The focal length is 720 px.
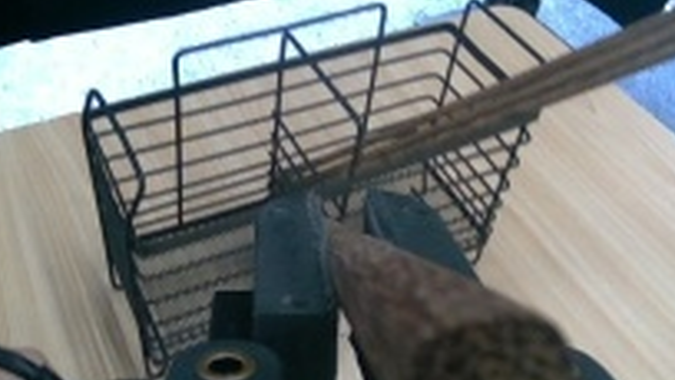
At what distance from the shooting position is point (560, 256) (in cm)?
46.1

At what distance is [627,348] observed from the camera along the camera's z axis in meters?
0.417

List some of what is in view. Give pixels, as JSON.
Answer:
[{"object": "basket", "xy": [306, 163]}, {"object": "chopstick", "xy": [435, 351]}]

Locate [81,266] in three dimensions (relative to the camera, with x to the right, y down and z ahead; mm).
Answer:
(-153, 45, 416)

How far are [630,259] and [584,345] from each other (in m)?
0.080

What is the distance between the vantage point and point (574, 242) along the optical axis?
0.471 meters

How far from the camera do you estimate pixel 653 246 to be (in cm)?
47.6

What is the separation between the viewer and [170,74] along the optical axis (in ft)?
4.943

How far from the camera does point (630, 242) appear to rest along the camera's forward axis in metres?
0.476

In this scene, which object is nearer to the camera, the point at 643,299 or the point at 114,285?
the point at 114,285

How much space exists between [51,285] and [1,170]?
108 millimetres

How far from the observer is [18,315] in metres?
0.388

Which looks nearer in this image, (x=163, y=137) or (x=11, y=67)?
(x=163, y=137)

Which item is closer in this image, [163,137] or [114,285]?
[114,285]

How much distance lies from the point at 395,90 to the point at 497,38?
12.7 cm

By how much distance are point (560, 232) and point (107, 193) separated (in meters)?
0.292

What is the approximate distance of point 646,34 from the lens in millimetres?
310

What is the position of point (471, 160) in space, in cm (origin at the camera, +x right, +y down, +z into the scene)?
(9.0, -2.0, 50.3)
